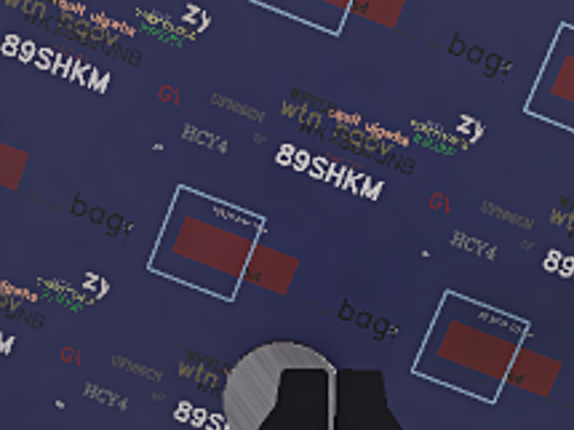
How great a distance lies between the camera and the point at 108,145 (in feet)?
0.467

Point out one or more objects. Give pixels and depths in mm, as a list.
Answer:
- coin [260, 377]: 148 mm
- book [270, 164]: 141 mm

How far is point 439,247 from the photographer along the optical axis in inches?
5.59

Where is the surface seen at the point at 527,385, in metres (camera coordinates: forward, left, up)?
(0.147, -0.045, -0.032)

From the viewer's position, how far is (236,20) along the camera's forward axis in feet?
0.445

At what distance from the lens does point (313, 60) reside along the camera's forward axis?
0.136 metres

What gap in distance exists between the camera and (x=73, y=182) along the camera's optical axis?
145mm

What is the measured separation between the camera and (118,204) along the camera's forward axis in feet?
0.475

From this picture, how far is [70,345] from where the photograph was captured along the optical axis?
152 millimetres

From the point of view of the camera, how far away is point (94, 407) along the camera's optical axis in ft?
0.505
